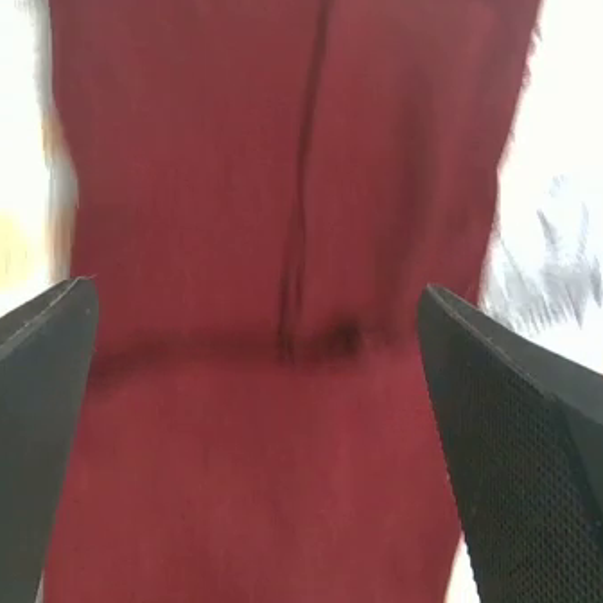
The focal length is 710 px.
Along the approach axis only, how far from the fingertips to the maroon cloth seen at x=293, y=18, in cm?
Roughly 16.8 centimeters.

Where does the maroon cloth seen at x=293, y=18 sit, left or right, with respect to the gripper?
Right.

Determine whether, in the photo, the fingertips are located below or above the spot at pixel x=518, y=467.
Above.

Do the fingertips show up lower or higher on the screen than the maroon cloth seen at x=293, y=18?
Lower.

